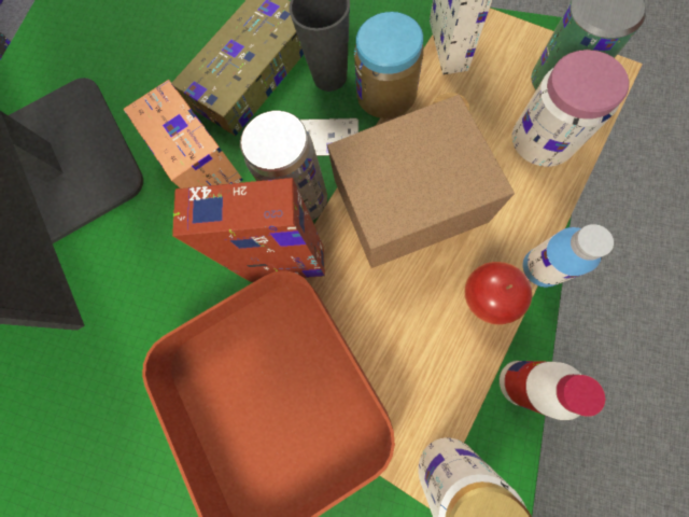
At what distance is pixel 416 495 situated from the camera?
378mm

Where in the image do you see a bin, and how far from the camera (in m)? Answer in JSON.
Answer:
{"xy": [267, 405], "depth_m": 0.408}

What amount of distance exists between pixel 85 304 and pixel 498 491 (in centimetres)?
48.6

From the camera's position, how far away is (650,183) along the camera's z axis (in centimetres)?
126.8

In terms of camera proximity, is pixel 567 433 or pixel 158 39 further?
pixel 567 433

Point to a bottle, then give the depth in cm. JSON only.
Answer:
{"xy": [551, 389], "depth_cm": 30.0}

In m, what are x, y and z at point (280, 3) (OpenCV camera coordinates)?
(-0.087, -0.347, 0.500)

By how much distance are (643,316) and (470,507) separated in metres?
1.258

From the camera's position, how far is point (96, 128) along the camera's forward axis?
20.11 inches

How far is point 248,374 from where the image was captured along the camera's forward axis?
1.371ft

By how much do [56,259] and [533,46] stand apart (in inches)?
24.96

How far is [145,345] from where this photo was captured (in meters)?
0.439

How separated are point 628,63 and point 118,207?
0.702 metres

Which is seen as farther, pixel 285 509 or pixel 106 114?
pixel 106 114

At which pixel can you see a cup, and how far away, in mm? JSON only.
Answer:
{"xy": [325, 41], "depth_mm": 419}

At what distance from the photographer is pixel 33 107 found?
52.8 cm

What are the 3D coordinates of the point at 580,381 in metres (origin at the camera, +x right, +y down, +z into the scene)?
(0.182, 0.095, 0.283)

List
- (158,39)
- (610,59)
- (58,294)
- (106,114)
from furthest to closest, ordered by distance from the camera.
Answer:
1. (158,39)
2. (106,114)
3. (610,59)
4. (58,294)

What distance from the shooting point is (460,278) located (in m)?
0.431

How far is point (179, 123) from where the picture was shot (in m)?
0.420

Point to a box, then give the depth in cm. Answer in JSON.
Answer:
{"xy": [418, 180], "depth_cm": 37.4}
